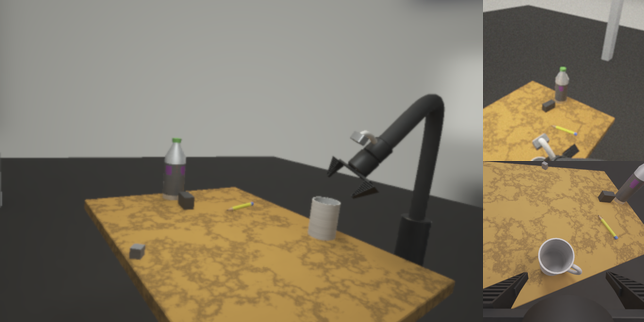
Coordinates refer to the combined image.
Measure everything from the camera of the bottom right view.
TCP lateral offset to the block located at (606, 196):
right by 19 cm
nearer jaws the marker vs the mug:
the mug
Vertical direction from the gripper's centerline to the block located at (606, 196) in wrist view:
up
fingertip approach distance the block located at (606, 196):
34 cm
